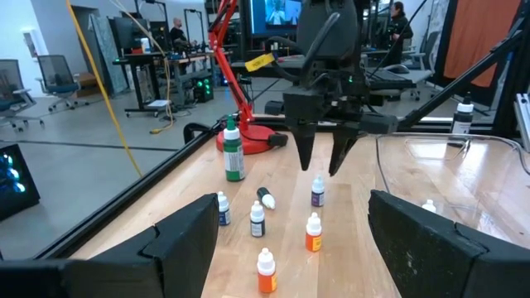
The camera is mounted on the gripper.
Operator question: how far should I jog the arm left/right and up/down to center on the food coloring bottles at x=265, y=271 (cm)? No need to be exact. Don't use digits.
Left by one centimetre / down by fourteen centimetres

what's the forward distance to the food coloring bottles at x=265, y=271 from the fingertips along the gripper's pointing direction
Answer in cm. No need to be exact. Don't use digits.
Eleven centimetres

